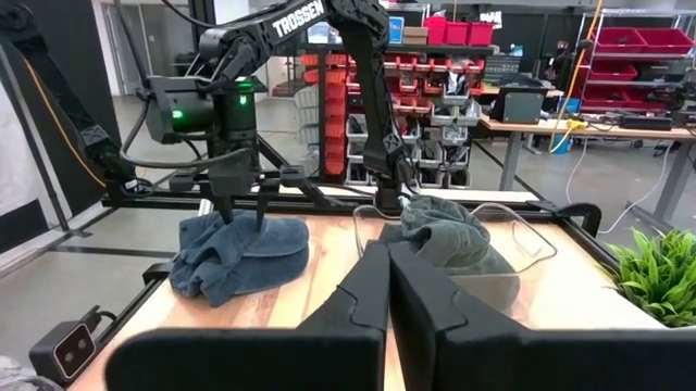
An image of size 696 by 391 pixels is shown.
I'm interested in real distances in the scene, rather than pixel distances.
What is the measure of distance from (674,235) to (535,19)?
4.675 m

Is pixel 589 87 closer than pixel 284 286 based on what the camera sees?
No

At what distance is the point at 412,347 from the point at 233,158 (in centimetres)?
39.5

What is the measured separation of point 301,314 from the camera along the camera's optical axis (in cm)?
47.4

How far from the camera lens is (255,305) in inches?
19.13

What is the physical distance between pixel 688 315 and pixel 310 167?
2695 millimetres

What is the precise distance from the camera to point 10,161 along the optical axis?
1.831 m

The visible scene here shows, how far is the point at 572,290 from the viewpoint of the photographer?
52.9cm

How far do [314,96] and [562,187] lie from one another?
7.433 ft

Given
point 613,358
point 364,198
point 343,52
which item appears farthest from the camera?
point 343,52

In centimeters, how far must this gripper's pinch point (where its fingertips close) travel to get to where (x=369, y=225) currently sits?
60.7

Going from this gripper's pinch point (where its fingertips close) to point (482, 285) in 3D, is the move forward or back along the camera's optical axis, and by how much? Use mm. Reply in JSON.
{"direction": "forward", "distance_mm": 328}

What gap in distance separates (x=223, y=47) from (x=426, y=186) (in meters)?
2.039

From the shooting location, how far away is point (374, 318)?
0.200 ft

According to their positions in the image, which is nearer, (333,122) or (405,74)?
(405,74)

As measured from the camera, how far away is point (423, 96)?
220.2 cm

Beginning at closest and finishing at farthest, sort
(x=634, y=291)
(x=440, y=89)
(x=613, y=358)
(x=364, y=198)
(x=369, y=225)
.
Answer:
(x=613, y=358) < (x=634, y=291) < (x=369, y=225) < (x=364, y=198) < (x=440, y=89)

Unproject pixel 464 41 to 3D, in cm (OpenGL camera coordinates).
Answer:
(67.2, 90.7, -203.2)

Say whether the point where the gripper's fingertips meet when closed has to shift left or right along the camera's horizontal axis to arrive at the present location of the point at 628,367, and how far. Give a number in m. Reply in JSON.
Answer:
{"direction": "right", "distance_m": 0.016}

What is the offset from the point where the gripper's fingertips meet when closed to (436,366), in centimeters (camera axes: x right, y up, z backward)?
(0.4, -1.1, 5.0)

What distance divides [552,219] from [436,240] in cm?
47.3

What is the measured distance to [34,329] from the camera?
4.761 ft

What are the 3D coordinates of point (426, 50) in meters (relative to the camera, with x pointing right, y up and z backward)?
(0.452, 0.859, -2.044)

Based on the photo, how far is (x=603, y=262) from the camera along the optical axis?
0.595 metres

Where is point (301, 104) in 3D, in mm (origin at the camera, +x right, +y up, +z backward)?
(-374, 715, -2717)

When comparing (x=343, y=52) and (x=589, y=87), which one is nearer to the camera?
(x=343, y=52)

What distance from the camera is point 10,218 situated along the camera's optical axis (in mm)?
1872
